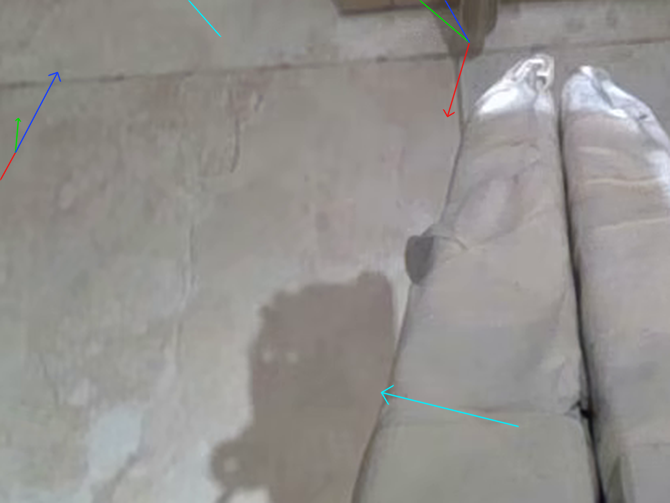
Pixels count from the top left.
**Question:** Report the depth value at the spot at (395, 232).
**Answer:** 804 mm

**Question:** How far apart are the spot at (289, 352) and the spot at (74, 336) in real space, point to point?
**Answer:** 163 mm

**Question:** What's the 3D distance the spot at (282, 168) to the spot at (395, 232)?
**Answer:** 103 mm

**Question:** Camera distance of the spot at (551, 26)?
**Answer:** 818 mm

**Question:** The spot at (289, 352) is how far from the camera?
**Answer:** 800 mm

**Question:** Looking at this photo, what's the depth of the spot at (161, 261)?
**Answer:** 827 mm

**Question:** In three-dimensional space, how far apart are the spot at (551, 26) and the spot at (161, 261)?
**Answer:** 356 mm

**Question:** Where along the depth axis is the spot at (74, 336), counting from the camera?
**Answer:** 826 mm

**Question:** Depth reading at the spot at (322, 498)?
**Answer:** 770 mm

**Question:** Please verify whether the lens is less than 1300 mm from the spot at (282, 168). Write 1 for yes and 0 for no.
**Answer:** 1

